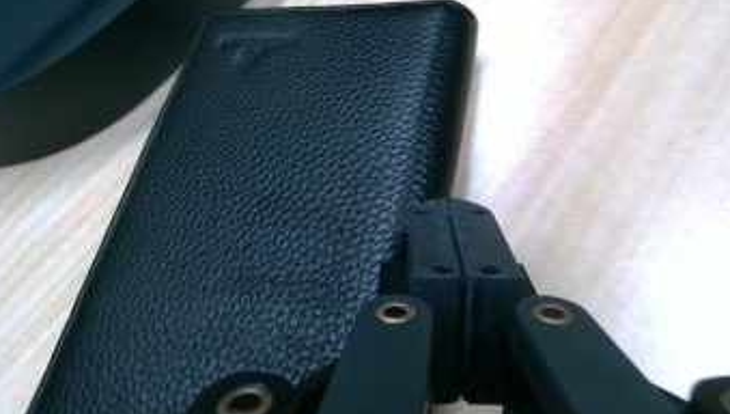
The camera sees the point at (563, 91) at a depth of 14.0 centimetres.
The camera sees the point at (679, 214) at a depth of 11.6 centimetres.
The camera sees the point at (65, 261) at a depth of 15.9 centimetres.
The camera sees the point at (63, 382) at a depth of 10.2 centimetres.
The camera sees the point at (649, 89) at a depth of 13.3 centimetres.
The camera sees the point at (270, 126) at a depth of 12.6 centimetres.
